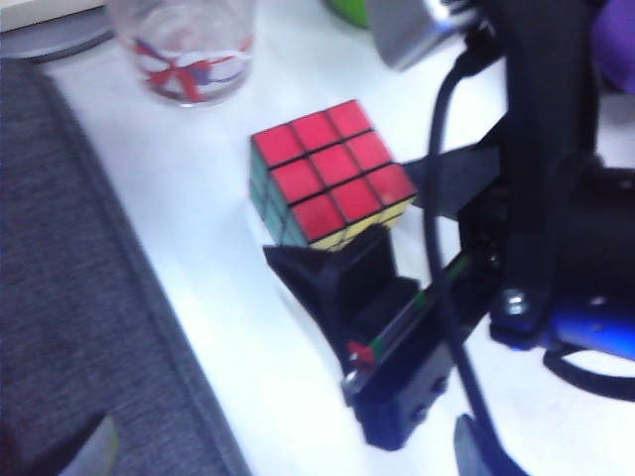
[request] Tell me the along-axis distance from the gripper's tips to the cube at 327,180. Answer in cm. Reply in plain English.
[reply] The approach depth from the fingertips to the cube at 327,180 is about 12.0 centimeters.
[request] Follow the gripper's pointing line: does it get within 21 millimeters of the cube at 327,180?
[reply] yes
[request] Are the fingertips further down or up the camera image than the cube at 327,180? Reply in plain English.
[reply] In the camera image, the fingertips appear further down.
